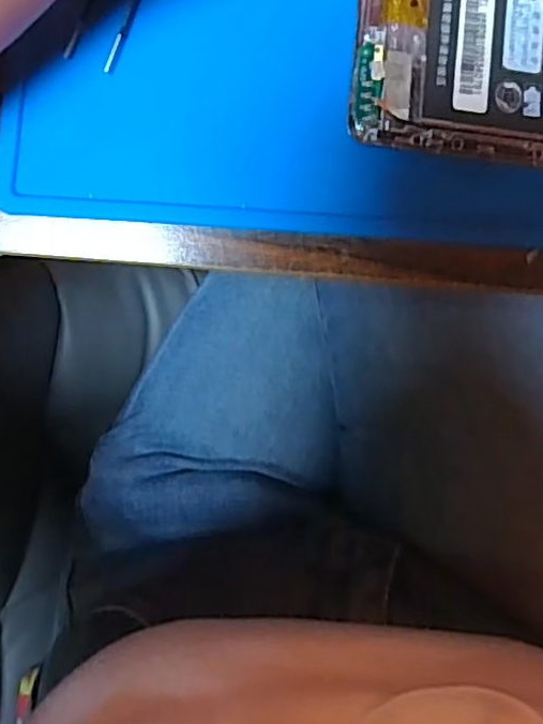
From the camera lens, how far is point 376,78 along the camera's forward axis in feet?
0.610

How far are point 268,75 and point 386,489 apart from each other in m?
0.276

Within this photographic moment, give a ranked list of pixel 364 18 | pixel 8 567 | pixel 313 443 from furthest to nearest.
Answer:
pixel 8 567
pixel 313 443
pixel 364 18

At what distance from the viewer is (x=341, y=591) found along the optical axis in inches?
14.69

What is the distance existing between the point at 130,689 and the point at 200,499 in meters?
0.177

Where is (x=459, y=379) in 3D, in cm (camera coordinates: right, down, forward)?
(9.5, 0.3, 35.8)

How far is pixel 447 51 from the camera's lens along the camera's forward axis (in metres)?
0.187

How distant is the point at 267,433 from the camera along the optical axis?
43.1 cm

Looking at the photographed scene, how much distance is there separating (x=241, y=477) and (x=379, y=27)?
291 mm

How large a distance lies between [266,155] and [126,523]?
0.293 m

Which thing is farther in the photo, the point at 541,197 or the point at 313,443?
the point at 313,443

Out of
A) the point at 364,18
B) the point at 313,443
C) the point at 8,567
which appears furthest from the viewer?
the point at 8,567

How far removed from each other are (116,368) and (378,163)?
38.4cm

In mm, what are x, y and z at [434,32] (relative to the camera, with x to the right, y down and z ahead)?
(50, -100, 186)

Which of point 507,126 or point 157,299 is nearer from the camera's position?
point 507,126

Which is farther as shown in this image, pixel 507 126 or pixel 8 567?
pixel 8 567

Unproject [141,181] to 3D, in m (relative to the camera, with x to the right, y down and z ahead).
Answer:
(-0.038, -0.054, 0.190)

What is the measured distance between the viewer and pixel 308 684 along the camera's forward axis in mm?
250

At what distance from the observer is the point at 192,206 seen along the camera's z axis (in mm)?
192

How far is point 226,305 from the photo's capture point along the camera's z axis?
0.444 meters

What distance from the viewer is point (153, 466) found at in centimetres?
42.9

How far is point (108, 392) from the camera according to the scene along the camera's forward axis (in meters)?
0.540

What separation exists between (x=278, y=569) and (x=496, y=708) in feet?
0.531
